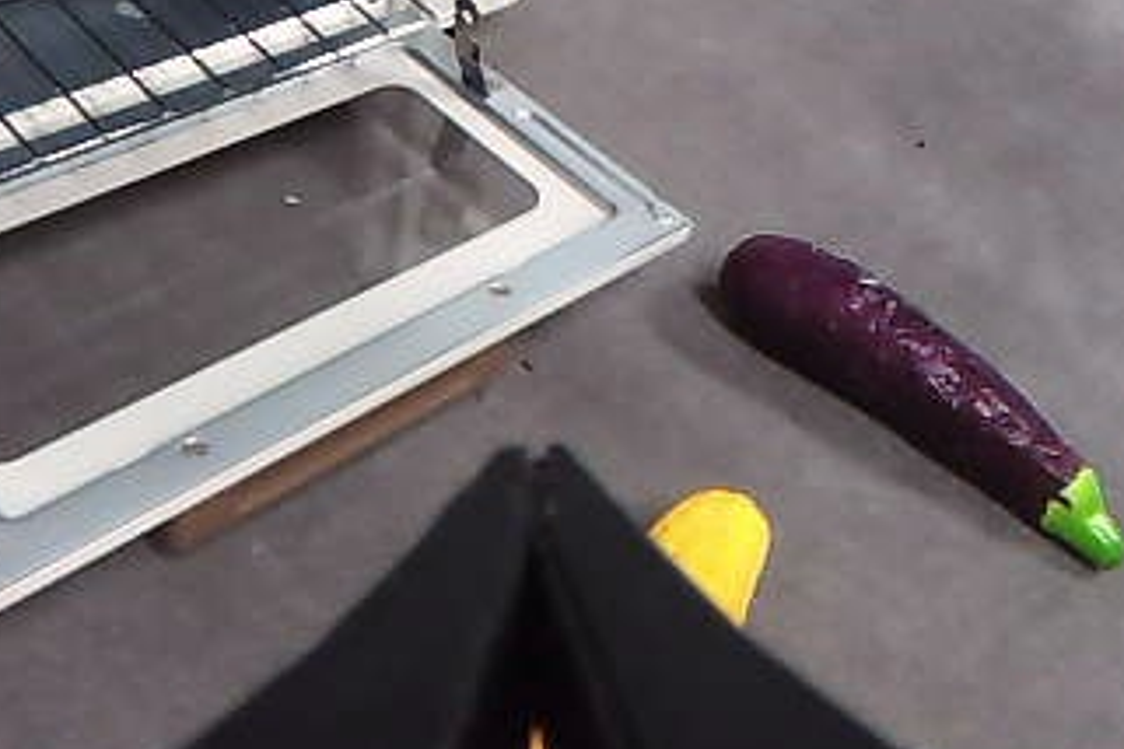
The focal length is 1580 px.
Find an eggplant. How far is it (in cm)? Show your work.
Location: (803, 302)
Endpoints: (729, 253), (1106, 502)
Apparent size = sqrt((1106 - 729)^2 + (502 - 253)^2) = 452 px
Actual size ≈ 15.7 cm
Depth = focal length * actual size / apparent size = 1580 * 15.7 / 452 = 54.9 cm
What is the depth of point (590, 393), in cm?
56.9
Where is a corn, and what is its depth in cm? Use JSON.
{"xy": [709, 530], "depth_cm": 47.8}
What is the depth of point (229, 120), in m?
0.582
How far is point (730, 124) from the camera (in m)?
0.706
